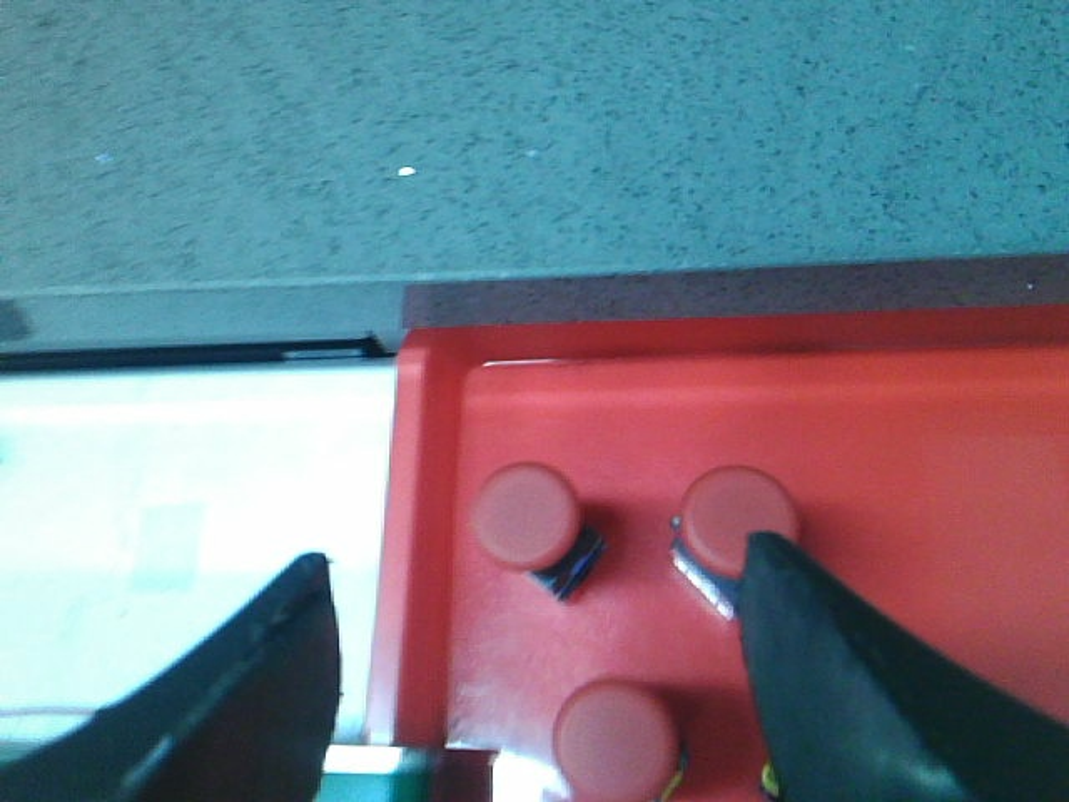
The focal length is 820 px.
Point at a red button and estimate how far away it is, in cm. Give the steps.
Pixel: (525, 513)
Opposite edges: (479, 492), (574, 539)
Size in the image = sqrt((574 - 479)^2 + (539 - 492)^2) = 106 px
True size: about 3.6 cm
Distance from the camera = focal length * true size / size in the image = 820 * 3.6 / 106 = 27.8 cm
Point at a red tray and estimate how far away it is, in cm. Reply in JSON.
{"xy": [911, 426], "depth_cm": 34.4}
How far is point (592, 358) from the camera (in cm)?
37.5
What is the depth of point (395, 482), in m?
0.338
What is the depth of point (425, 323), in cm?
33.3
